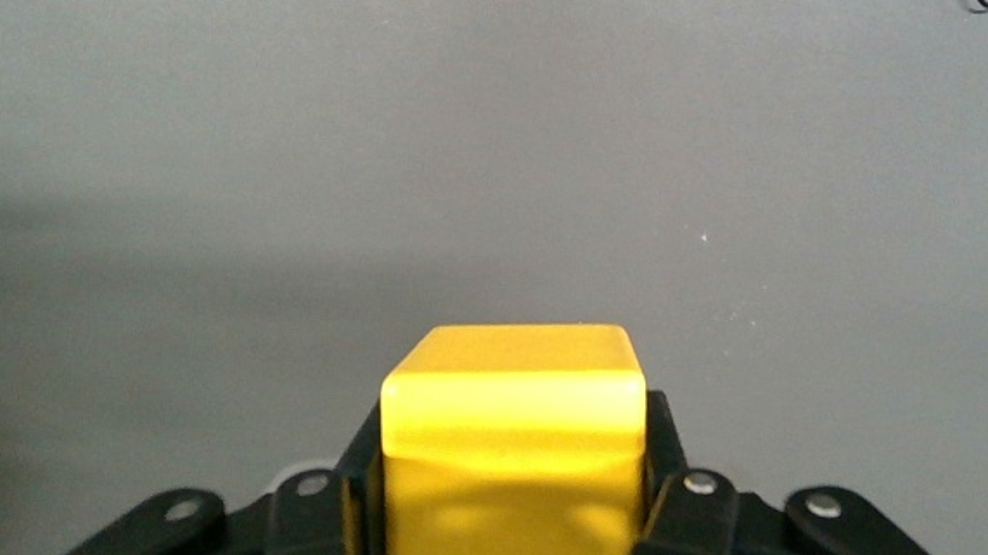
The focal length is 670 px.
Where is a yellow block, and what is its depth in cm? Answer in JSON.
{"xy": [511, 421], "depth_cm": 12.2}
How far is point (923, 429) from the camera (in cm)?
57.4
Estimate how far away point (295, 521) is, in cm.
10.4
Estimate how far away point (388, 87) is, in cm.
53.3
